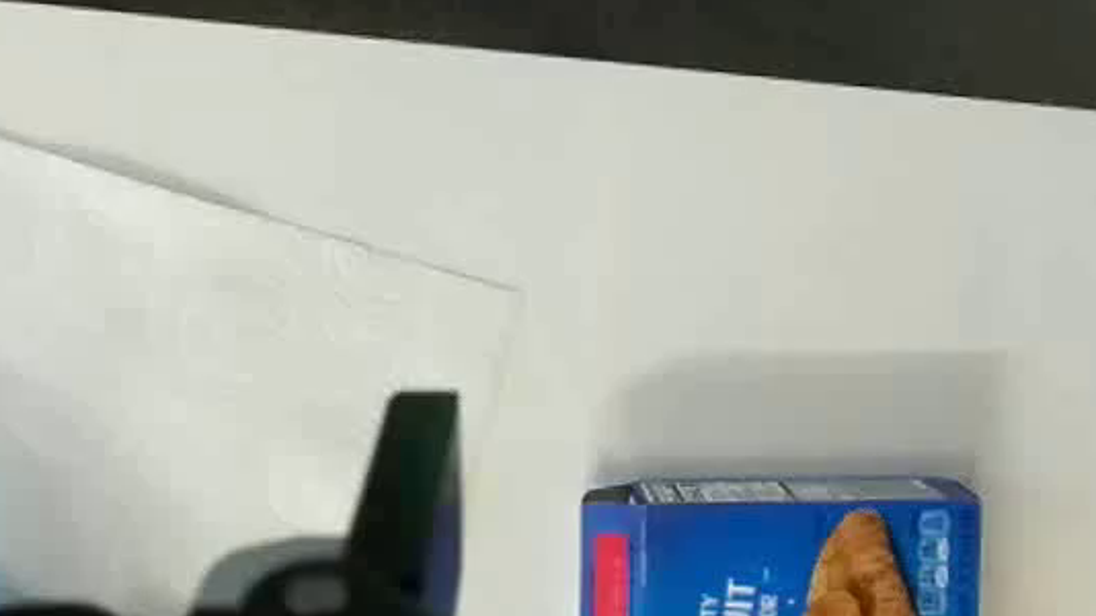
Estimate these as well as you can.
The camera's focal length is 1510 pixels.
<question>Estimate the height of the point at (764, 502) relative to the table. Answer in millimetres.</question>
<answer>approximately 38 mm</answer>
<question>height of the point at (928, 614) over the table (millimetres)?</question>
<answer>approximately 36 mm</answer>
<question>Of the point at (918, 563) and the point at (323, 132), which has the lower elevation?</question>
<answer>the point at (323, 132)</answer>
